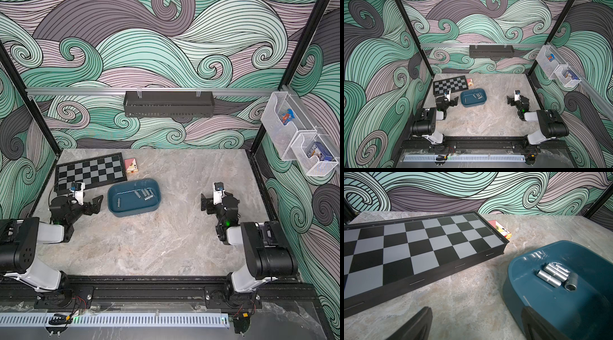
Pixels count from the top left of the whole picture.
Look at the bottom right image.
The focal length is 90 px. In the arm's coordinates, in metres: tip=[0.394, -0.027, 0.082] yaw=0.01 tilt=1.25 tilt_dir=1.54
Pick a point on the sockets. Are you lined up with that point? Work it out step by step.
Sockets: at (555, 275)
Where the gripper would land if lowered straight down: (471, 327)
Gap right in the picture: about 0.205 m
Gap up in the picture: about 0.103 m
Picture right, in the arm's axes = (cos(yaw), sin(yaw)) = (cos(0.01), sin(0.01)) = (1.000, 0.010)
Picture up, in the arm's axes = (-sin(yaw), cos(yaw)) = (-0.010, 1.000)
Move = gap right * picture right + gap up * picture up = 0.205 * (1.000, 0.010) + 0.103 * (-0.010, 1.000) = (0.204, 0.105) m
New position = tip + move = (0.394, -0.027) + (0.204, 0.105) = (0.598, 0.078) m
Distance to move = sqrt(0.204^2 + 0.105^2) = 0.229 m
Lined up (within 0.02 m)? 0.229 >= 0.02, so no
